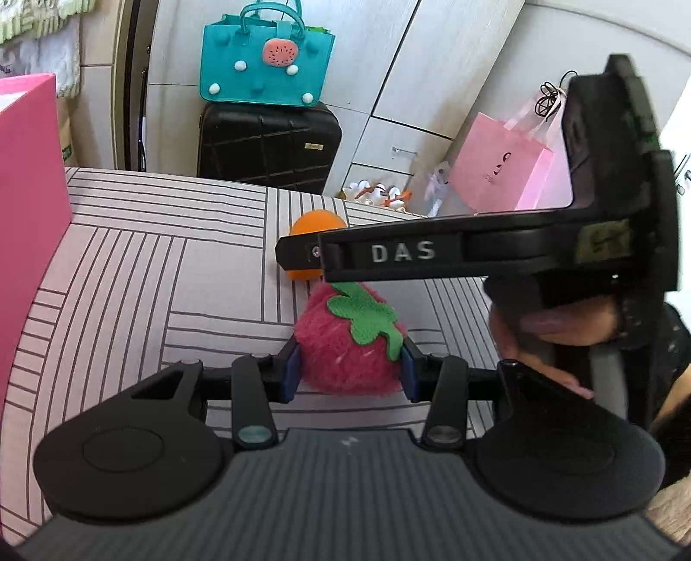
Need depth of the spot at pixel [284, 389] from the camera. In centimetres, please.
10.3 cm.

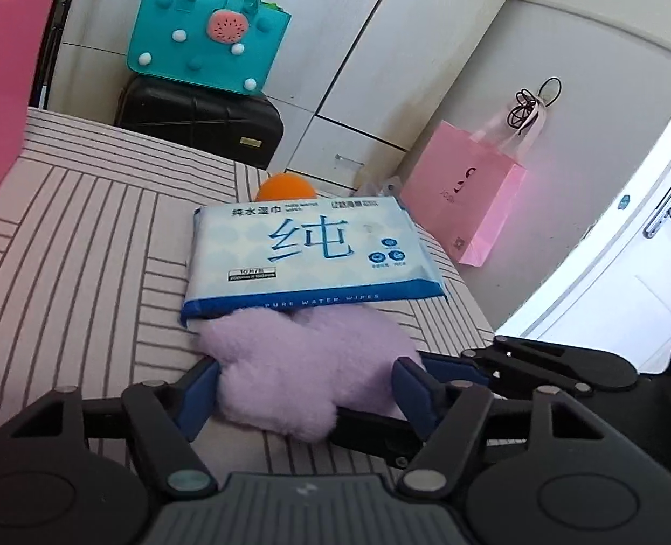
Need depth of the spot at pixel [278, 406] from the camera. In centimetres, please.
14.2 cm.

